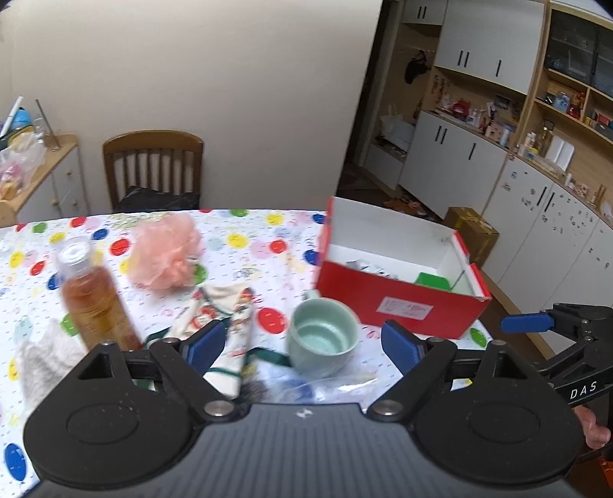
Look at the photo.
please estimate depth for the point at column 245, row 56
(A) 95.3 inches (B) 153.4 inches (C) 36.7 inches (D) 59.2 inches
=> (C) 36.7 inches
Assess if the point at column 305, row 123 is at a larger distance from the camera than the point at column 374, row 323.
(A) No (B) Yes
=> (B) Yes
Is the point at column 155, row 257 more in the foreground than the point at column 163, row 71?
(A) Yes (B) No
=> (A) Yes
